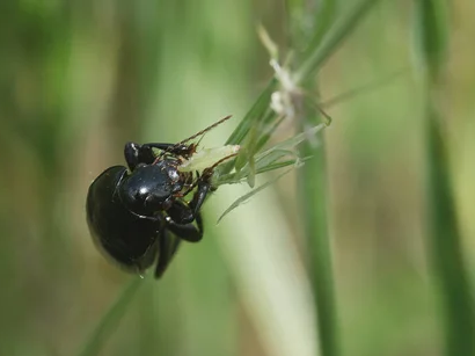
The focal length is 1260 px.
How far apart are the black beetle seen at [148, 205] and the thin leaf seen at [251, 194] in real space, point to point? Answer in centimetres. Round it. Number only.
2

How far apart are the spot at [198, 317] and the spot at [439, 258] in real space, point to point? Answer in centimetres. Round it. Number only.
4

How far apart are the spot at [122, 106] and the spot at [319, 30] in real space, point to point? Answer in centimetres. Round it. Number only.
5

Answer this for the image: the thin leaf seen at [251, 194] closer to the camera than the spot at [198, 317]?
yes

Find how much deeper the spot at [122, 106] is than the spot at [319, 30] in this image. Answer in centimetres. Round it. Number only.
5

How far is the black beetle from where the picture was taken? Answer in centimetres. Round it. Number only.
8

the depth at the spot at [439, 258]? Answer in centimetres. Round it. Number only.
8

